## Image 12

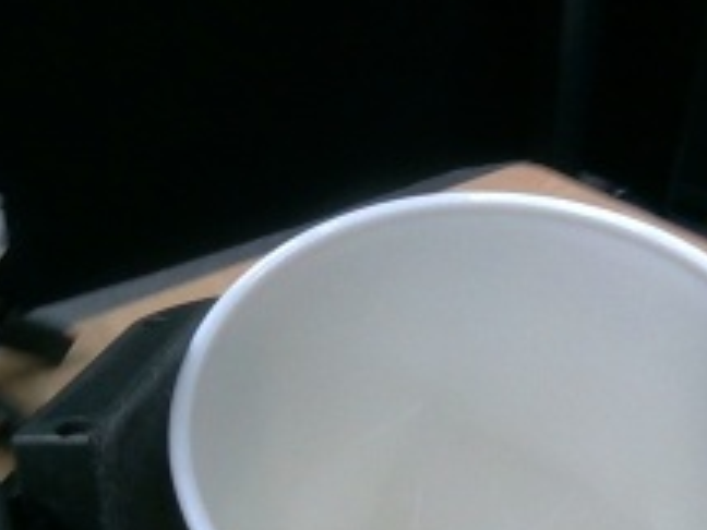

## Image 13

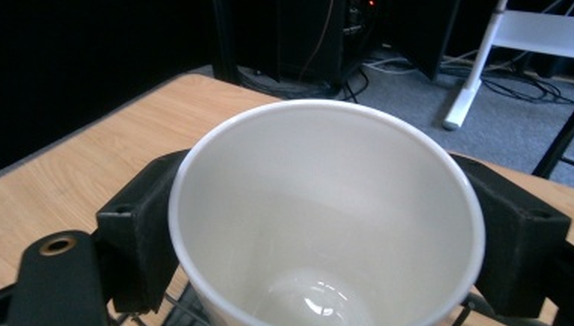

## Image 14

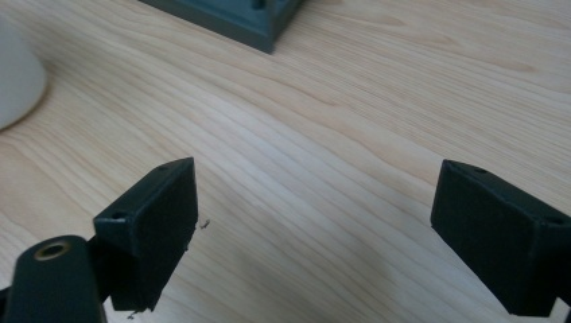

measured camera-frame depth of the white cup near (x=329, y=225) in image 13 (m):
0.13
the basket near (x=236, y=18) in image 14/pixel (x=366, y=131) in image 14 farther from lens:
basket near (x=236, y=18) in image 14
